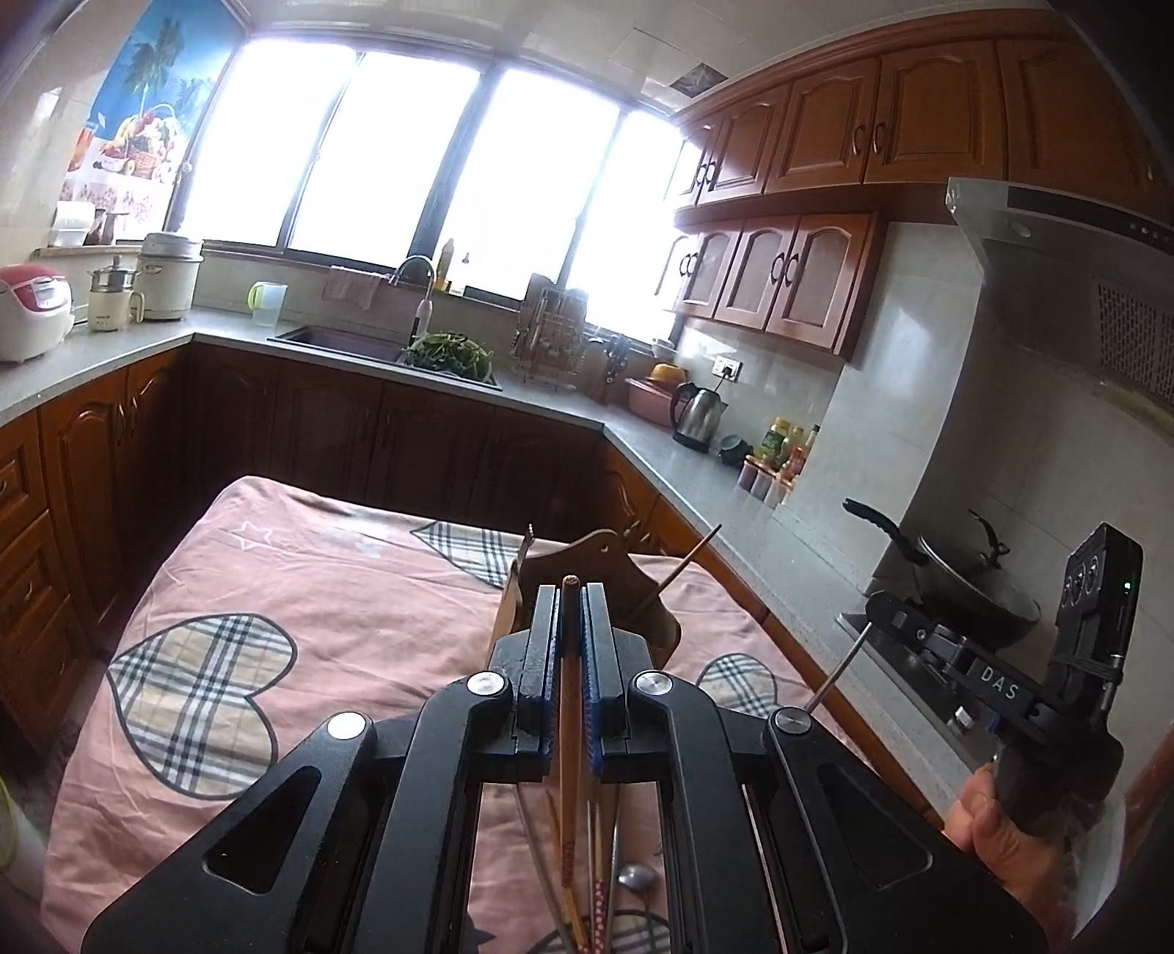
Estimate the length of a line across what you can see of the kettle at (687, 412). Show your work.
Physical size ≈ 19.6 cm
Edges: (670, 405), (718, 425)
Size in pixels = √((718 - 670)² + (425 - 405)²) = 52 px
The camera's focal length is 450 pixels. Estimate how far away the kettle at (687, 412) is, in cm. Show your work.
Depth = focal length × physical size / size in pixels = 450 × 19.6 / 52 = 169.6 cm
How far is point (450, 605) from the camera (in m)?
0.494
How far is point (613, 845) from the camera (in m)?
0.271
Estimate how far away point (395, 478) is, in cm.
138.8
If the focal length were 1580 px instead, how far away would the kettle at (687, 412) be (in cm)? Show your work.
Depth = focal length × physical size / size in pixels = 1580 × 19.6 / 52 = 595.5 cm
